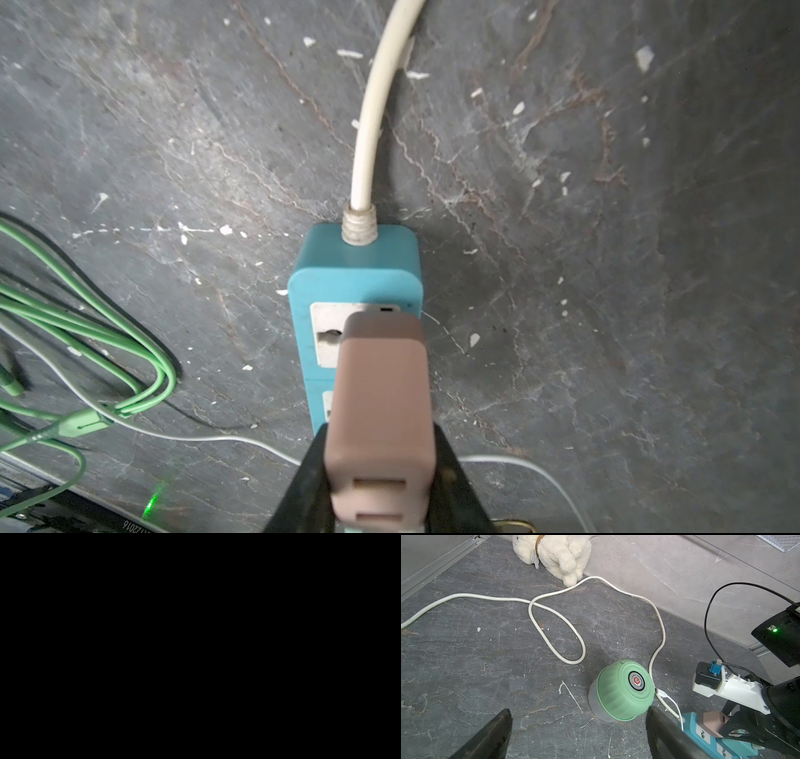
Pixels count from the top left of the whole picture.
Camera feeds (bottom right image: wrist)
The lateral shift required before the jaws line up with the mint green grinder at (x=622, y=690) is 6.3 centimetres right.
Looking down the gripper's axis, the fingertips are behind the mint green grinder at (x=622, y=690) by 10.4 centimetres.
